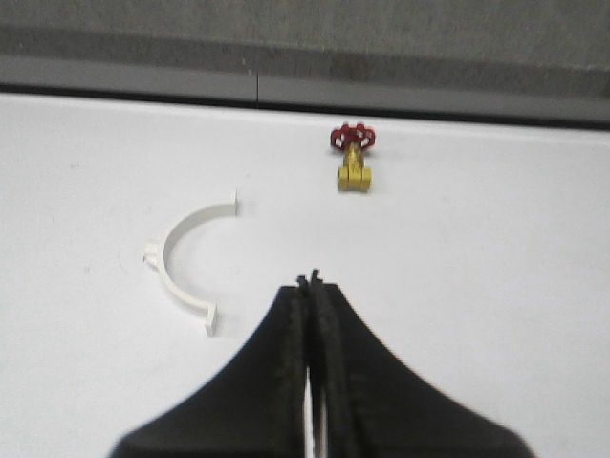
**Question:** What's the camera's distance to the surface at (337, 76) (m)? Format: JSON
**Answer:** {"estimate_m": 0.535}

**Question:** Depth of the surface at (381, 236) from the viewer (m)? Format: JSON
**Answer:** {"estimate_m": 0.467}

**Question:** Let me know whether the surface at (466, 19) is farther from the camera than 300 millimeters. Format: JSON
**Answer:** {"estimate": true}

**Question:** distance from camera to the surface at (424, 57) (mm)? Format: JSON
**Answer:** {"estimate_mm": 509}

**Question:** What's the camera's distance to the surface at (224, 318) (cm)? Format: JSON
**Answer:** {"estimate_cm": 40.3}

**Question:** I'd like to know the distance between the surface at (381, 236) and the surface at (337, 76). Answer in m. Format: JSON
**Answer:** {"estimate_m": 0.199}

